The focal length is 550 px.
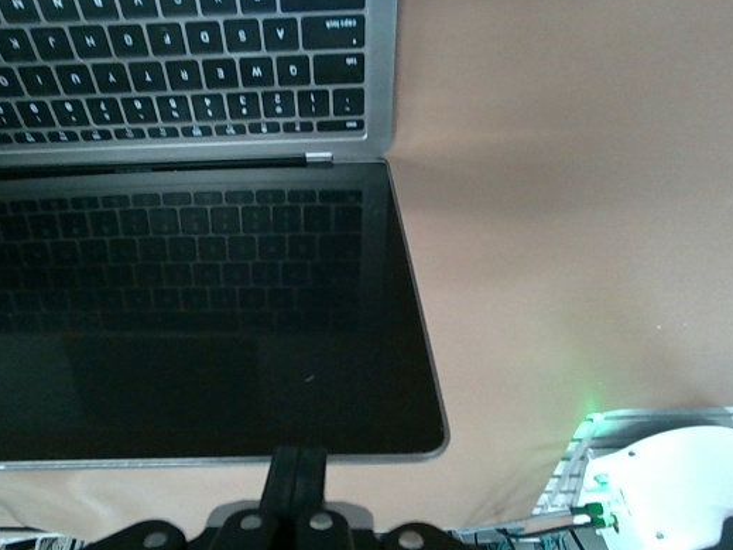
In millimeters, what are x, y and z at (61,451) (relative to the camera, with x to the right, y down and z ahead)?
(-90, 52, 155)

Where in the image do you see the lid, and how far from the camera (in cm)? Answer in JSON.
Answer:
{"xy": [164, 307], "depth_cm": 20.9}

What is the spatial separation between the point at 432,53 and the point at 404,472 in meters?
0.452

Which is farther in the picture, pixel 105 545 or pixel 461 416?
pixel 461 416

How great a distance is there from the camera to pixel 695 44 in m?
0.299

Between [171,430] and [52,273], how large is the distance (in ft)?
0.363

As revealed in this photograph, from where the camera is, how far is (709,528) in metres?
0.493

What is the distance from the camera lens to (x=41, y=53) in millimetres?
265

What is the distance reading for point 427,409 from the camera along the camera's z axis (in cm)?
17.0

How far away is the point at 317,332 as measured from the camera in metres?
0.199

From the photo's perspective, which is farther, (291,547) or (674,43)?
(674,43)

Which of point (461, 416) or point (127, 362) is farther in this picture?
point (461, 416)

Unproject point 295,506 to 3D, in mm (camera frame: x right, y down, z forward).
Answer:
(-16, 53, 124)

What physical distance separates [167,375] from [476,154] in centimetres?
23.0

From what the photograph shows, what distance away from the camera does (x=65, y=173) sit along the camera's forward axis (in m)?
0.307

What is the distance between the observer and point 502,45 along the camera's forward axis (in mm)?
291

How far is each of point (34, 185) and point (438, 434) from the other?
10.37 inches

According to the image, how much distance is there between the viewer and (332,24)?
26.9cm
